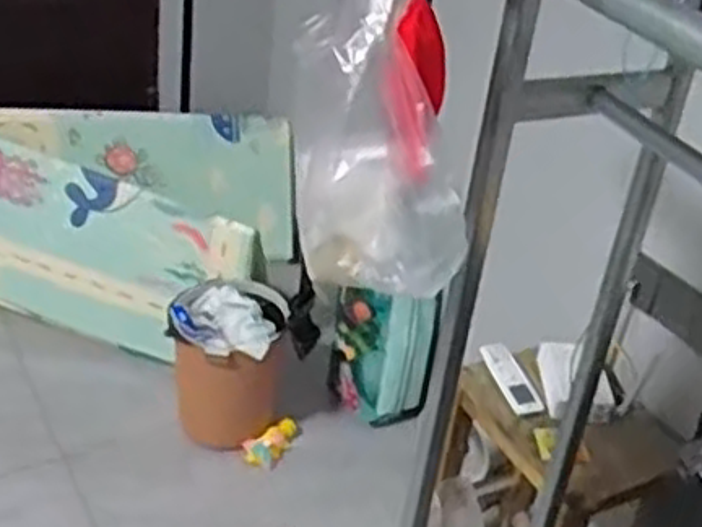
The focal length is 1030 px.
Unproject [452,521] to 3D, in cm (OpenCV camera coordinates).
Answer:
(20.1, 50.8, 203.3)

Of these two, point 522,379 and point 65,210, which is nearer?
point 522,379

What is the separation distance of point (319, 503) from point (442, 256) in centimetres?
137.4

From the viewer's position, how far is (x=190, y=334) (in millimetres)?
2177

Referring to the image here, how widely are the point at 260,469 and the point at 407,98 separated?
144.3 centimetres

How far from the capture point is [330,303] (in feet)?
7.91

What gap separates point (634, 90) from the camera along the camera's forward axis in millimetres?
1145

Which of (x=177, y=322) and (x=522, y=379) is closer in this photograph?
(x=522, y=379)

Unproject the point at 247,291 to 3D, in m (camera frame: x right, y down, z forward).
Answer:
(-0.226, 0.062, 2.276)

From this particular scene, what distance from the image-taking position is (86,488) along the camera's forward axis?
2156mm

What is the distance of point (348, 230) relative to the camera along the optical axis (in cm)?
106.7

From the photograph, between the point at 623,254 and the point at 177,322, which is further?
the point at 177,322

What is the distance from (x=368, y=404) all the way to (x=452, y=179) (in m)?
1.48

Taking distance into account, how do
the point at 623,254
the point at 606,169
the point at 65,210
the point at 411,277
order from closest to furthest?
the point at 411,277 < the point at 623,254 < the point at 606,169 < the point at 65,210

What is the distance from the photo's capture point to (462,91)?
1091mm

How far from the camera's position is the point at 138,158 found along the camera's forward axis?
273.2cm

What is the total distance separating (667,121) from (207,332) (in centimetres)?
123.8

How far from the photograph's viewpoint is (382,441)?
7.699ft

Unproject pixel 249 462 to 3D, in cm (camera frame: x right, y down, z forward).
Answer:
(-22.1, 43.5, 227.7)

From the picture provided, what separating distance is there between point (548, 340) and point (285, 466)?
74.3cm

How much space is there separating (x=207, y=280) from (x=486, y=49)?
52.81 inches

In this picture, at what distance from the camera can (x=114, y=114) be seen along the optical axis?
2.83 metres

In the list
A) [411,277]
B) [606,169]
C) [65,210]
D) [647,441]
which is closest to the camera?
[411,277]
